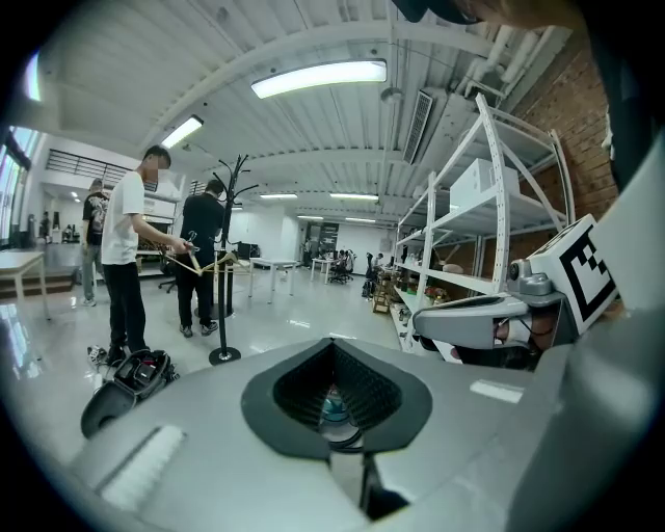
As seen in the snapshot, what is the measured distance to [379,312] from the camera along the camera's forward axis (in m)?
2.93

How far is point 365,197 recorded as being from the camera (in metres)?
3.55

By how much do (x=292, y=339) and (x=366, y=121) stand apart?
2942 mm

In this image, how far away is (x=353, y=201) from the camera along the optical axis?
4.89 meters

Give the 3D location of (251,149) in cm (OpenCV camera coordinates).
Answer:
(-152.7, -220.3, 246.2)

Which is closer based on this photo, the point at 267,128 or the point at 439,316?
the point at 439,316

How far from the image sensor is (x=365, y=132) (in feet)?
6.21

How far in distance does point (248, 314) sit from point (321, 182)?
3.52 meters

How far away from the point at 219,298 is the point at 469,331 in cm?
140.3

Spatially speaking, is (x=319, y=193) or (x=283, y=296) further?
(x=319, y=193)

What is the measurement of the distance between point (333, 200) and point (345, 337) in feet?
14.06

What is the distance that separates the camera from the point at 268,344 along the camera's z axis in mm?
1489

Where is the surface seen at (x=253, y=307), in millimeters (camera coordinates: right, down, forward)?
(-1272, 732, 2362)

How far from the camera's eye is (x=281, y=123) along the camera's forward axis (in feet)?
5.93

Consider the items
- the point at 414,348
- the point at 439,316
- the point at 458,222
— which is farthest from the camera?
the point at 414,348

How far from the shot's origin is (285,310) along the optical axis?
246.7 centimetres

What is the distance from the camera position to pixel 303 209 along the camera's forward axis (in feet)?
17.06
